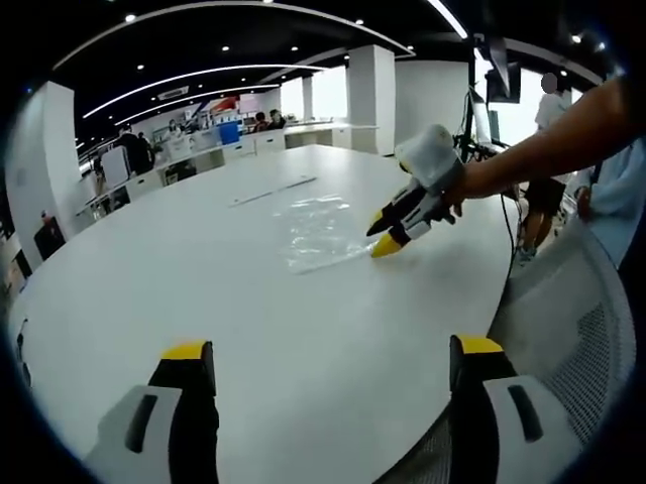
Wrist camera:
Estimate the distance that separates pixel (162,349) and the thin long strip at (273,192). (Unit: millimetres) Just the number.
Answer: 485
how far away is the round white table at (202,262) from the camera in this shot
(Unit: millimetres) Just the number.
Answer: 322
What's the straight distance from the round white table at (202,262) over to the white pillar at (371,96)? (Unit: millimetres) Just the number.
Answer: 4655
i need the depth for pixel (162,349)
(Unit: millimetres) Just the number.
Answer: 177
